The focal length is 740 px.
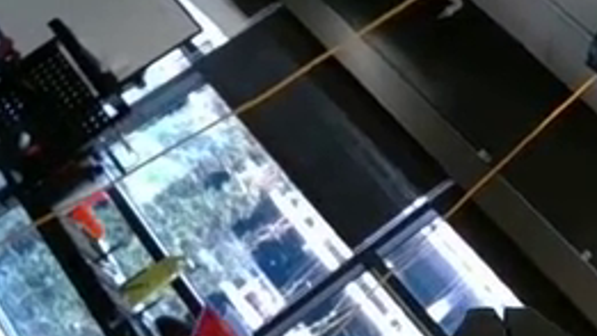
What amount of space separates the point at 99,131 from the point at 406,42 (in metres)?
1.912

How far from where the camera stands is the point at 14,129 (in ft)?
8.476

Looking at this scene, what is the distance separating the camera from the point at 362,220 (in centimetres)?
362.0

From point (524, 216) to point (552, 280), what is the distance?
0.335 metres

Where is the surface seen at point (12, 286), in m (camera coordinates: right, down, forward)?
(-1.226, 0.526, 3.463)

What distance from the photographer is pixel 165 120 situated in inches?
155.57

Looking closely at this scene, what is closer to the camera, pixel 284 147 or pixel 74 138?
pixel 74 138

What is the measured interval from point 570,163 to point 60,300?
2.441m

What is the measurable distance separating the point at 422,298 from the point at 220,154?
1.245m

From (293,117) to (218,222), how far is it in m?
0.662

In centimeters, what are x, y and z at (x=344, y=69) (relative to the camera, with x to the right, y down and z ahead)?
(25.4, -51.4, 394.5)

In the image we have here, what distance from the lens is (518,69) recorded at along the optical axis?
379.9 cm

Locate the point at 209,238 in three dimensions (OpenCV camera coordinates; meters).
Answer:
(-0.411, 0.345, 3.675)

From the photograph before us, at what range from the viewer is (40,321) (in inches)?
133.81

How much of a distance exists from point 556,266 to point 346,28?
165.8cm

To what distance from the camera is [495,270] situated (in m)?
3.392

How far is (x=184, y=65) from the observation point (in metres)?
4.043

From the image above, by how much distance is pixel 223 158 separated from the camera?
3830 millimetres

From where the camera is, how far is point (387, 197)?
11.985 ft

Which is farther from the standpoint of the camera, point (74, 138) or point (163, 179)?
point (163, 179)
